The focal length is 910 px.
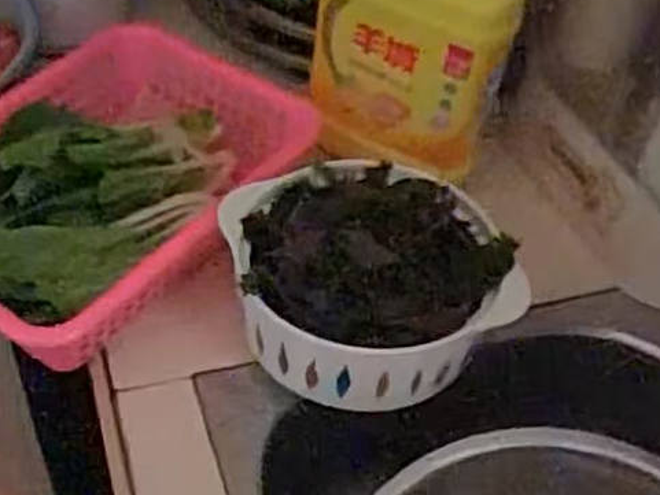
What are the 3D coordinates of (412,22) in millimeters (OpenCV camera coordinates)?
(57, -160, 689)

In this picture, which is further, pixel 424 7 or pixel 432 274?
pixel 424 7

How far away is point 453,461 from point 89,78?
41.1 cm

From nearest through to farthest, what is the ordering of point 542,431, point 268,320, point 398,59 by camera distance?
point 268,320 → point 542,431 → point 398,59

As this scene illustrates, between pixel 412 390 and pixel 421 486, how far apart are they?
0.293 ft

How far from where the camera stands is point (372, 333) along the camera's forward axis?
580 millimetres

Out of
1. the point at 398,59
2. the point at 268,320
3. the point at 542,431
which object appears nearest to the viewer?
the point at 268,320

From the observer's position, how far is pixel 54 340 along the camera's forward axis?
549 mm

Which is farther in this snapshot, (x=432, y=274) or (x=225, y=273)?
(x=225, y=273)

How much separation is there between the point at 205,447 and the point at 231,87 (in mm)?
309

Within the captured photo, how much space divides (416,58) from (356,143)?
0.295 ft

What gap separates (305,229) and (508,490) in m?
0.236

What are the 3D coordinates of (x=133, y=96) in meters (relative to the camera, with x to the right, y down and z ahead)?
(-0.161, -0.123, 0.750)

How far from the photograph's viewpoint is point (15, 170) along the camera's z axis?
652 mm

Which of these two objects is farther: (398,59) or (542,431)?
(398,59)

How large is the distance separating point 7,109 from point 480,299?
396mm

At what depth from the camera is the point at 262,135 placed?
0.762 meters

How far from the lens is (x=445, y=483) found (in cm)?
64.3

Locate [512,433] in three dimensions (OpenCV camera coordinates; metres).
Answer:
(0.124, 0.129, 0.637)

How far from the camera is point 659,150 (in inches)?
27.24

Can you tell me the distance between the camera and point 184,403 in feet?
2.557

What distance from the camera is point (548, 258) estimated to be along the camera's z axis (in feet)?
2.503

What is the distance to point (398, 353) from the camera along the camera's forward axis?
557 millimetres
